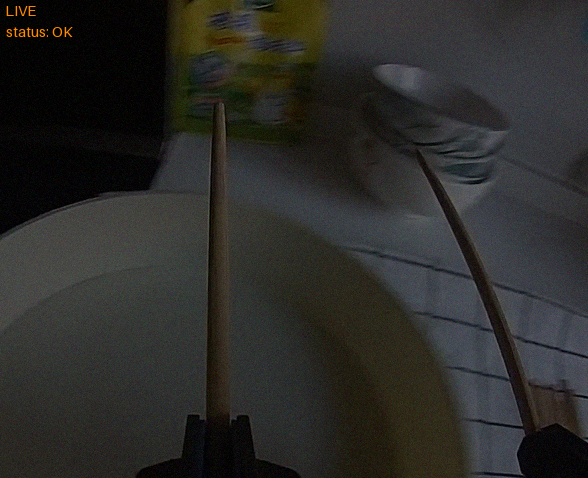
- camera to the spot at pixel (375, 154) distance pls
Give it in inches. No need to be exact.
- 14 in
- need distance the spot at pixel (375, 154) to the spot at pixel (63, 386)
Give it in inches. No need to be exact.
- 11 in
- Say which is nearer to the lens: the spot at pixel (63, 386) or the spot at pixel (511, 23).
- the spot at pixel (63, 386)
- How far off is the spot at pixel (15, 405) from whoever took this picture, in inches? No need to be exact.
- 8 in
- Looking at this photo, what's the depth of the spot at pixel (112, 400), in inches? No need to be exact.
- 9 in
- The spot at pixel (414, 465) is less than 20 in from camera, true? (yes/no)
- yes
